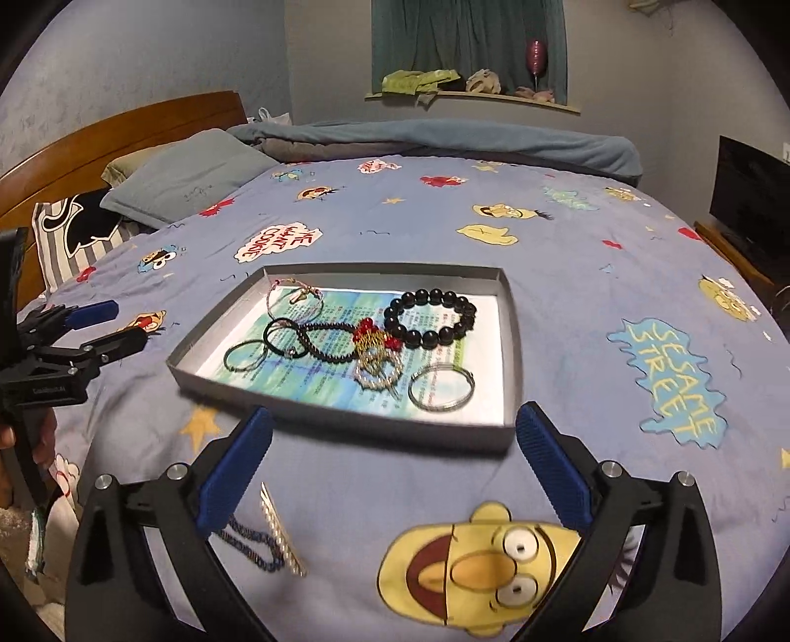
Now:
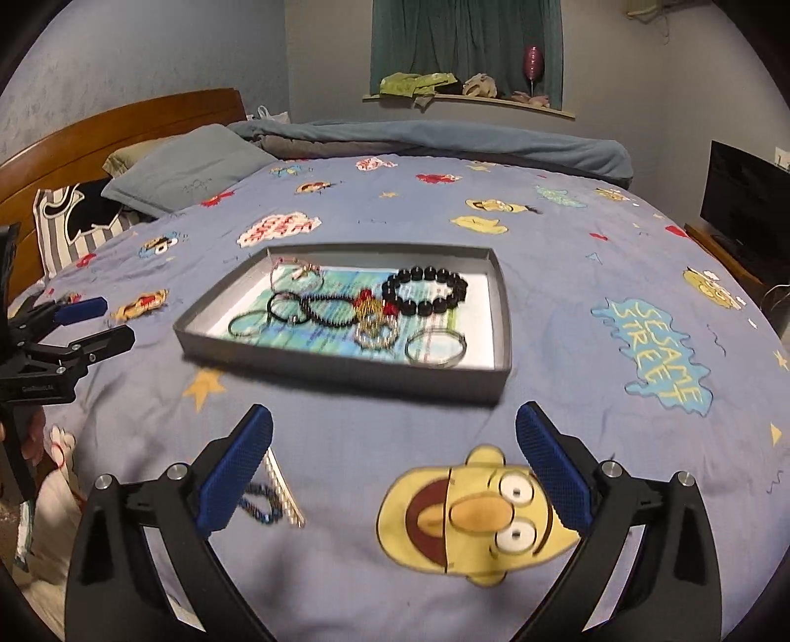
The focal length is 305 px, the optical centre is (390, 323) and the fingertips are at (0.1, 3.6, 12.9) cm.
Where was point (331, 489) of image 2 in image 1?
[332, 542]
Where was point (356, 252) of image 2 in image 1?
[356, 272]
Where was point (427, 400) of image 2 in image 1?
[431, 451]
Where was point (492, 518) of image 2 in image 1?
[494, 575]
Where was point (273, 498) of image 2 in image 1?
[274, 547]
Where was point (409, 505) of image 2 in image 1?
[410, 563]
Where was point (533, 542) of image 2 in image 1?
[533, 596]
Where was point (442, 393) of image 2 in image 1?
[447, 443]
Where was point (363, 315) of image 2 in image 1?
[363, 349]
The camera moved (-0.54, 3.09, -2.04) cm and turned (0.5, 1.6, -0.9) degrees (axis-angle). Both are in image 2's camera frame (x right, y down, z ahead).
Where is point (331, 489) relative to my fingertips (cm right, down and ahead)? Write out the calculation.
Match in image 1: (332, 542)
Lens distortion: too large to triangulate
Depth ≈ 16.3 cm
Right of the camera ≈ -3.6 cm
Down from the camera ≈ 10.0 cm
Offset = (right, down, depth) - fingertips = (-3.6, 10.0, 16.3) - (0.1, 3.6, 12.9) = (-3.7, 6.4, 3.4) cm
Between the fingers? no
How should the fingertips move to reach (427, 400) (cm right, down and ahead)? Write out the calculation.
Match in image 1: (431, 451)
Lens distortion: too large to triangulate
Depth ≈ 19.9 cm
Right of the camera ≈ 2.5 cm
Down from the camera ≈ 5.2 cm
Offset = (right, down, depth) - fingertips = (2.5, 5.2, 19.9) - (0.1, 3.6, 12.9) = (2.4, 1.6, 7.0) cm
Between the fingers? no
